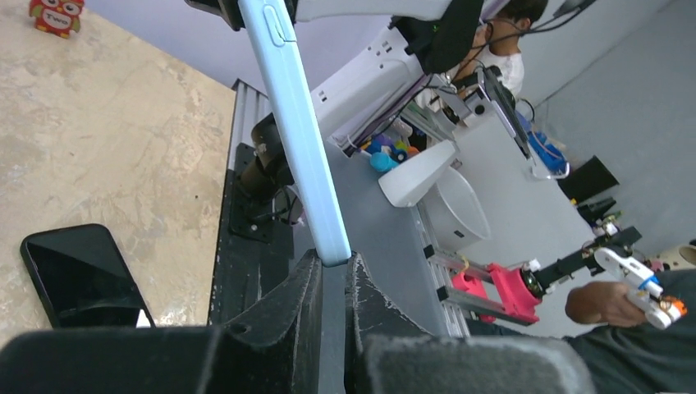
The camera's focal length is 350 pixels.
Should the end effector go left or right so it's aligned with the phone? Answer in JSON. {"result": "left"}
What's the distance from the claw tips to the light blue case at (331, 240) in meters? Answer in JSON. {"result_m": 0.019}
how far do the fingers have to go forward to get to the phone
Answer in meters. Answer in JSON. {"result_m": 0.087}
